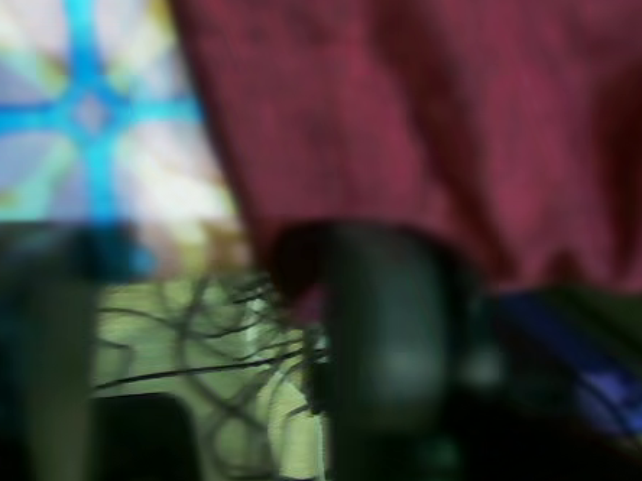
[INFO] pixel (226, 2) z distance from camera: 9.4 centimetres
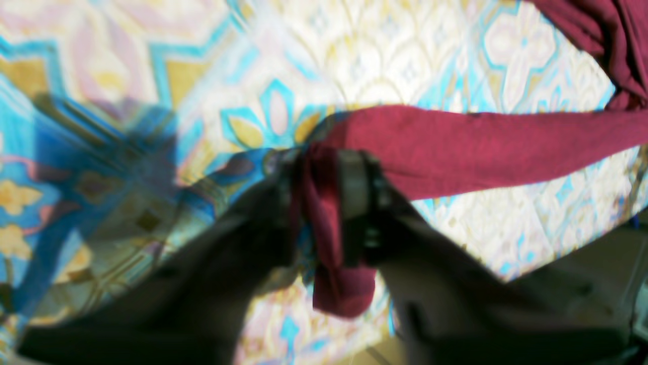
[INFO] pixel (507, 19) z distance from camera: 18.1 centimetres
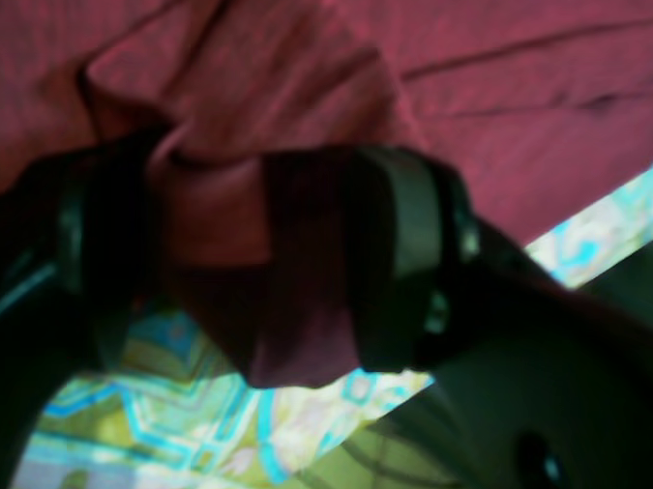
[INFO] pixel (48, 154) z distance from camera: 9.5 centimetres
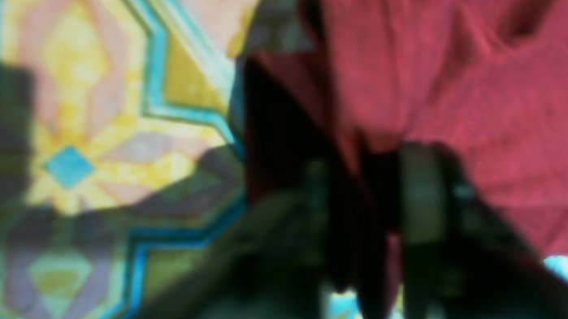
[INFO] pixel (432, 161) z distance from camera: 9.4 centimetres
